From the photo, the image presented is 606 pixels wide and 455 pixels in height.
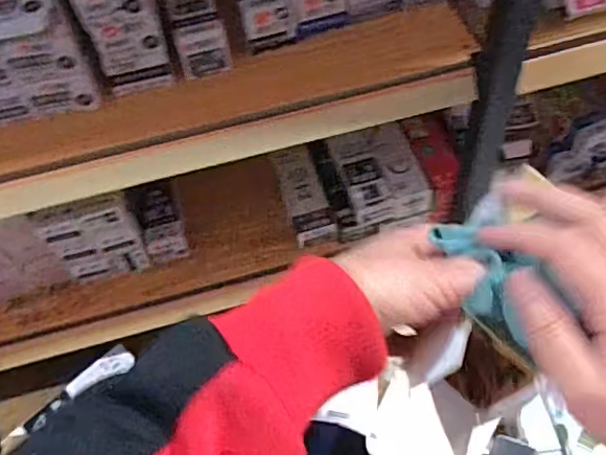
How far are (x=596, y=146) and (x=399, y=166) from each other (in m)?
0.25

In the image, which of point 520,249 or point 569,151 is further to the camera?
point 569,151

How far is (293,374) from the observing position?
263mm

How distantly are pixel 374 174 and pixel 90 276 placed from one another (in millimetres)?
376

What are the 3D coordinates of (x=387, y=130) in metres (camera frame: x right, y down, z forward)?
(0.105, -0.121, 0.735)

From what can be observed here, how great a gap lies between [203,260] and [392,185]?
0.27 meters

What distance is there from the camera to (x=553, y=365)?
0.27 meters

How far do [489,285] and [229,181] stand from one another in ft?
1.73

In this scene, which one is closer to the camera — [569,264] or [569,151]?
[569,264]

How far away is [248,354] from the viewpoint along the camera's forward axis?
25.8 centimetres

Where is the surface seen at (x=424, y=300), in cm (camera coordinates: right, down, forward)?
(6.0, 3.6, 28.9)

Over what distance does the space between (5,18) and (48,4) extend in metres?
0.03

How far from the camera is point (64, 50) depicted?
482 millimetres

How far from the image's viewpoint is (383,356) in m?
0.29

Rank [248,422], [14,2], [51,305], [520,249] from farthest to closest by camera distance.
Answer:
1. [51,305]
2. [14,2]
3. [520,249]
4. [248,422]

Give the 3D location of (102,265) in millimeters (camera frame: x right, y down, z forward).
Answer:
(-246, 46, 733)

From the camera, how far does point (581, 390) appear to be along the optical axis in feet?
0.86

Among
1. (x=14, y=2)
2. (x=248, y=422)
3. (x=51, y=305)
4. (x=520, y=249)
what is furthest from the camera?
(x=51, y=305)

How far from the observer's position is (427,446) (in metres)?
0.31

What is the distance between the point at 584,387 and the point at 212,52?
0.41m

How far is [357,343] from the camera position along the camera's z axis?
0.912 ft

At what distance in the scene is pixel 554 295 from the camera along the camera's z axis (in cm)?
27.2

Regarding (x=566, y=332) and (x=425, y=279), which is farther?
(x=425, y=279)
